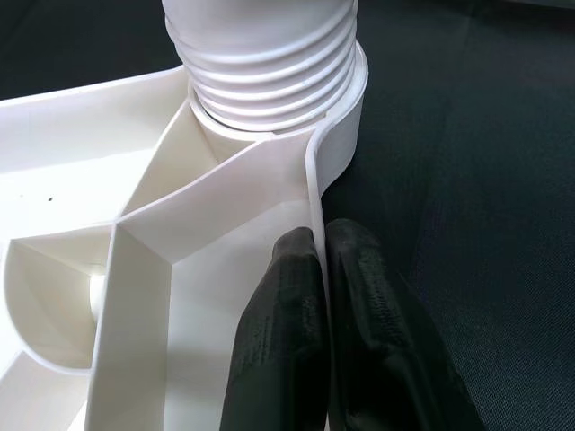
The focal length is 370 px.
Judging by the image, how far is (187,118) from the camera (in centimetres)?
14.9

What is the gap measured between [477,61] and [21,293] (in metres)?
0.222

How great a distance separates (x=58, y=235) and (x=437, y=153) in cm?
15.4

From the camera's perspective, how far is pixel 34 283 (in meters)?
0.136

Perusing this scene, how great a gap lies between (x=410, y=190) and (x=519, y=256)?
0.149 feet

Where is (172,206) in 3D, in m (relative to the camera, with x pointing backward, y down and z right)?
(-0.128, -0.003, -0.041)

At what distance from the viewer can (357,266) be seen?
6.9 cm

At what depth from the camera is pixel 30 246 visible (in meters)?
0.139

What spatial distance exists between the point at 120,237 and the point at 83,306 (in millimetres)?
44

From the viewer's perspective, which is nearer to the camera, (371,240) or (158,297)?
(371,240)

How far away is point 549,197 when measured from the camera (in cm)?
13.9

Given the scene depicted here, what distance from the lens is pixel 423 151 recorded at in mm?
159

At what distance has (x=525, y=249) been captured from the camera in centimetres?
13.0

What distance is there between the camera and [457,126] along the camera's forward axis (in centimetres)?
16.3

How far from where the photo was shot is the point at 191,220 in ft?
0.452

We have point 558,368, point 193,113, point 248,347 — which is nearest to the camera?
point 248,347

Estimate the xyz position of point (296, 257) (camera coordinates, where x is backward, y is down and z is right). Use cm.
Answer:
(-7.4, 0.9, 0.1)

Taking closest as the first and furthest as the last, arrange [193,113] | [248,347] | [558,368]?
[248,347] < [558,368] < [193,113]

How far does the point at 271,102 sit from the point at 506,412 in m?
0.113

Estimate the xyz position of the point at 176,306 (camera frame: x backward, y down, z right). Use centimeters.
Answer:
(-14.4, 3.6, -4.5)

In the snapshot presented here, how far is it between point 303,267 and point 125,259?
0.081 m

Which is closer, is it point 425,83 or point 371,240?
point 371,240

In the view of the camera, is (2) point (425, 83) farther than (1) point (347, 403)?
Yes
